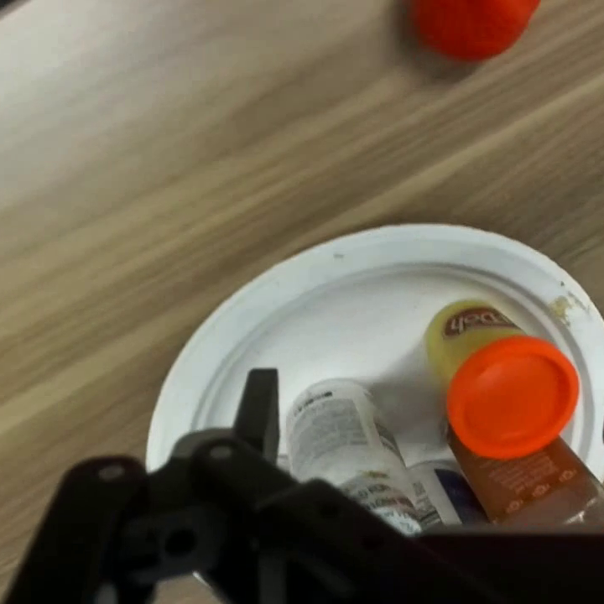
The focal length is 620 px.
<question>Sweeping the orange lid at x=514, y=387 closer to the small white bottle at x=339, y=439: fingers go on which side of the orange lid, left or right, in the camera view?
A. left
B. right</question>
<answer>B</answer>
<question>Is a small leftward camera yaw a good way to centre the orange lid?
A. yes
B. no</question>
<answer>B</answer>
